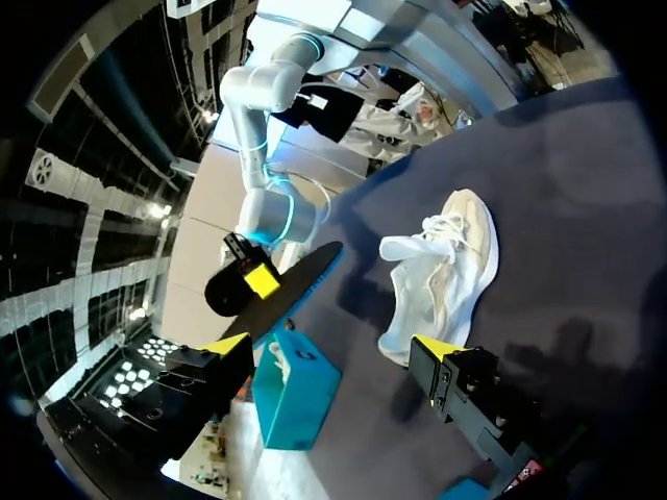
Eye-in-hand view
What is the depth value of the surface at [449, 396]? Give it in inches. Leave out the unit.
2.5
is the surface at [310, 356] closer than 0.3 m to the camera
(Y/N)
N
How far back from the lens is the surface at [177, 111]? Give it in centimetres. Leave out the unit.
320.3
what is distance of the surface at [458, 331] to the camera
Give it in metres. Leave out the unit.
0.258
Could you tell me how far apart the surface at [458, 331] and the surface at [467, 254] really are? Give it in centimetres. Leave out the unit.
10.8
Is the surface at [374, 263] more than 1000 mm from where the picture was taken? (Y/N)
N
